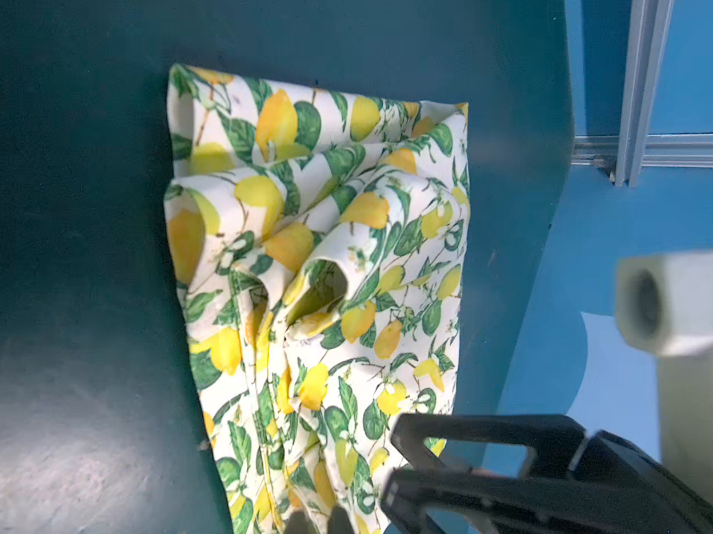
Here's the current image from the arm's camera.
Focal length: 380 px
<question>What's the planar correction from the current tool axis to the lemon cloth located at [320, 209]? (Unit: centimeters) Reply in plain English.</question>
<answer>Shift it 0.2 centimetres right and 5.2 centimetres up.</answer>
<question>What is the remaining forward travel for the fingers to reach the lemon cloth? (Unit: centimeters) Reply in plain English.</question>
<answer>Around 7.9 centimetres to go.</answer>
